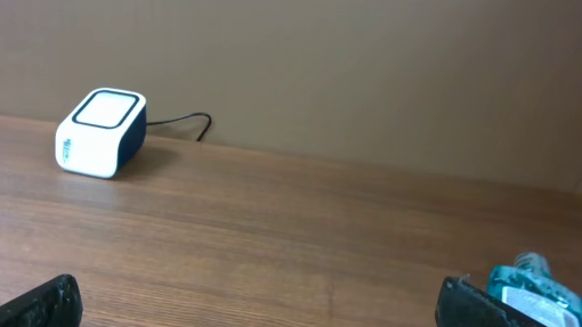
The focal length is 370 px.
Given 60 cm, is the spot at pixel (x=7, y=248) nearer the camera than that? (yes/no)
Yes.
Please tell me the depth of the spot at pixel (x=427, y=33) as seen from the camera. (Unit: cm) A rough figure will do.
57 cm.
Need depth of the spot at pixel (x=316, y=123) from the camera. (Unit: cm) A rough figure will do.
I'd say 63 cm.
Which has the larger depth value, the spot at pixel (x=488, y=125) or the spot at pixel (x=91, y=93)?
Probably the spot at pixel (x=488, y=125).
